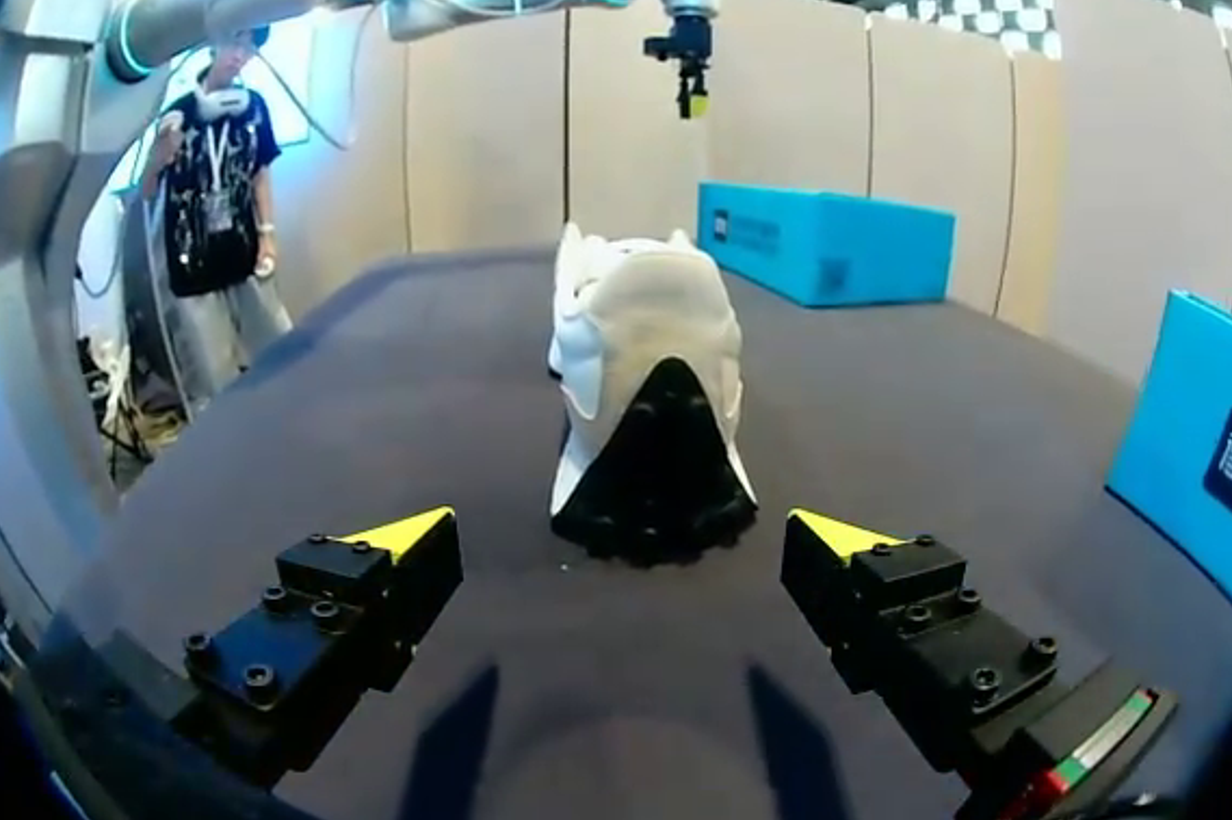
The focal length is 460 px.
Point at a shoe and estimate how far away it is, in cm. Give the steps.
Location: (652, 481)
Endpoints: (564, 394), (742, 391)
Size in pixels = sqrt((742 - 564)^2 + (394 - 391)^2) = 178 px
Actual size ≈ 7.2 cm
Depth = focal length * actual size / size in pixels = 460 * 7.2 / 178 = 18.6 cm
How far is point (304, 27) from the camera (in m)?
1.174
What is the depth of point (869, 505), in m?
0.202
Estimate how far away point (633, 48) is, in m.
1.543
